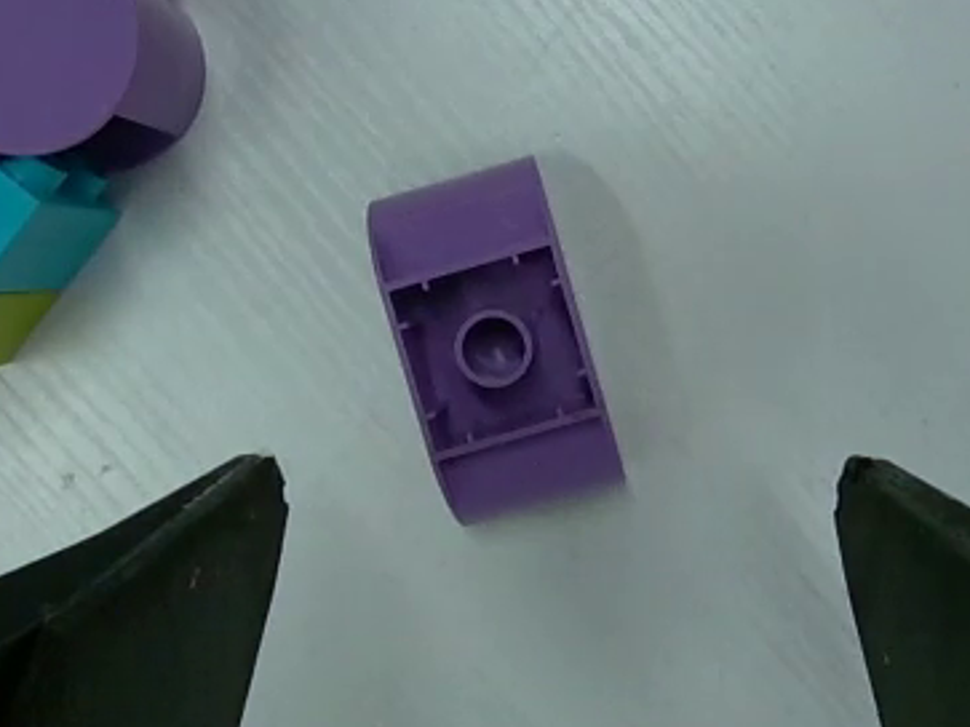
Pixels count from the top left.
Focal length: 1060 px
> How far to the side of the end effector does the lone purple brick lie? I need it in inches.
0.4in to the left
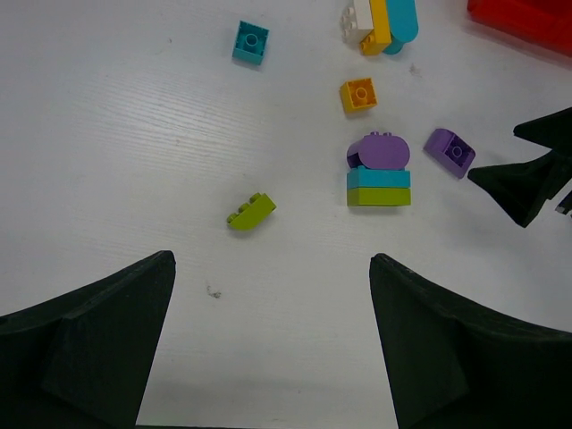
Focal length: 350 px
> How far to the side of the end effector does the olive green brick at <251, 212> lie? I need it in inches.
1.0in to the left
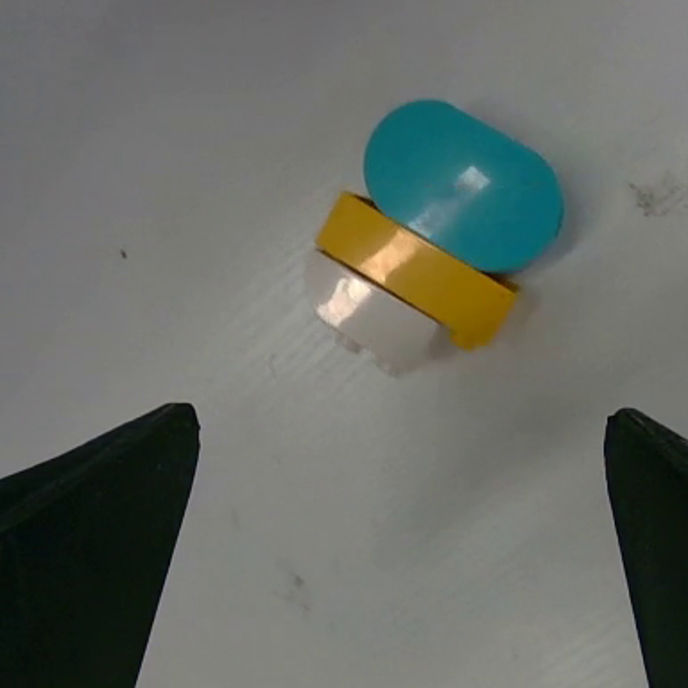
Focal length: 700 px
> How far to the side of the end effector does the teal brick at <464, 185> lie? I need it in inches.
0.7in to the right
